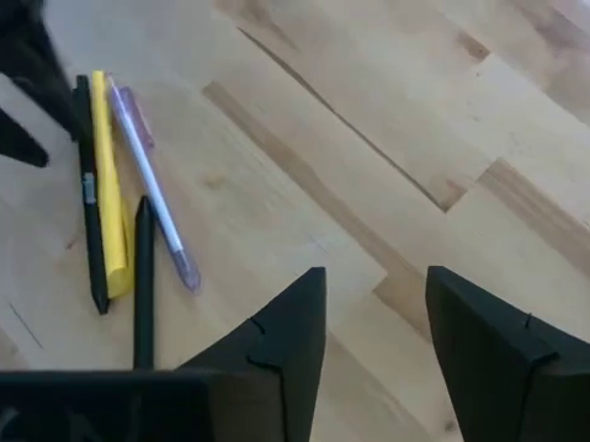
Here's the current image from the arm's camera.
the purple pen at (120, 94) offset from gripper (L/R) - Left by 0.15 m
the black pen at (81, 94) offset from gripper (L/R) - Left by 0.18 m
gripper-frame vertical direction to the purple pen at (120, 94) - Up
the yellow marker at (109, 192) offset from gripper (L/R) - Left by 0.15 m
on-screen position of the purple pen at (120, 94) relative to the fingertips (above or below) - Above
